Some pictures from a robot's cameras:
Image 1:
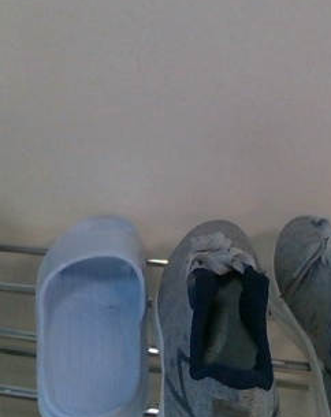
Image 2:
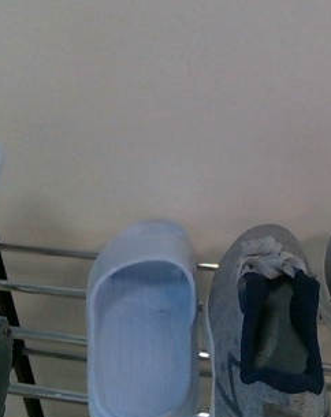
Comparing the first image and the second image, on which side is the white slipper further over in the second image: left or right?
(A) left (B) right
B
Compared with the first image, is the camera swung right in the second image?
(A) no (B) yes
A
